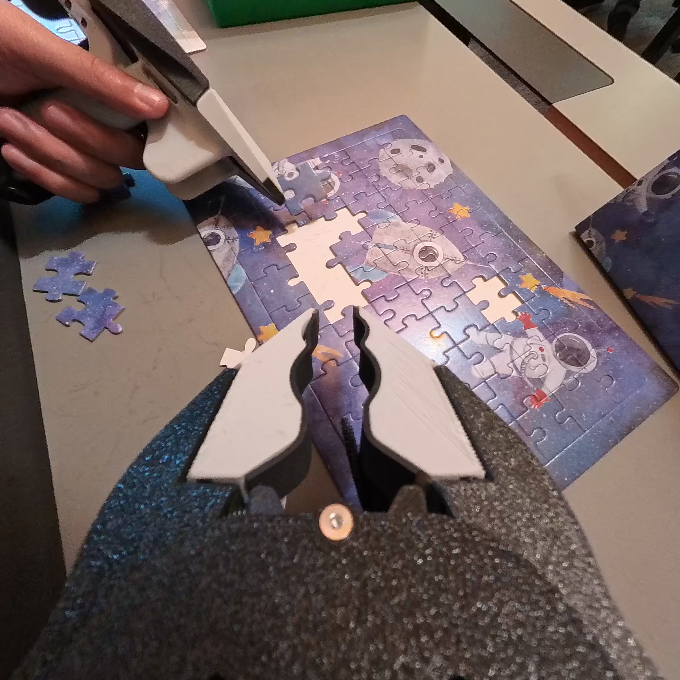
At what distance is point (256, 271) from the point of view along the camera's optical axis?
7.86 inches

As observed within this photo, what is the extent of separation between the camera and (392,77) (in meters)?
0.289

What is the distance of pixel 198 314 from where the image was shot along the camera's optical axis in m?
0.187

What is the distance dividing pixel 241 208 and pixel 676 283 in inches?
11.75

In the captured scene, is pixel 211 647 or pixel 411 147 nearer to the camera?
pixel 211 647

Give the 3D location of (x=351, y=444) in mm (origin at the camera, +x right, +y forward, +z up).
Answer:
(7, 161, -59)

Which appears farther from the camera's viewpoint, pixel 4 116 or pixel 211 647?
pixel 4 116

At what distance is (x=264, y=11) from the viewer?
305mm

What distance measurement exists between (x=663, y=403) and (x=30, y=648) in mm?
345

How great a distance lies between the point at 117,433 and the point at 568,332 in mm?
286

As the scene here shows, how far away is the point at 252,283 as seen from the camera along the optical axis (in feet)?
0.642

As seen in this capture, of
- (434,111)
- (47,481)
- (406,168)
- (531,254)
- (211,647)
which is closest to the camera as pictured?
(211,647)

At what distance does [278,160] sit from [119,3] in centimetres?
11.8

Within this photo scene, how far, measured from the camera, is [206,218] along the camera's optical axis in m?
0.214

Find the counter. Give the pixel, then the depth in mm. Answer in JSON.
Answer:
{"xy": [331, 73], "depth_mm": 286}

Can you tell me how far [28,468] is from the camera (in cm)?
14.3

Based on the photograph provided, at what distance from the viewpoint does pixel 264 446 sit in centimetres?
6.9

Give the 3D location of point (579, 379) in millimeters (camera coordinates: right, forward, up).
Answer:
(152, 181, -25)
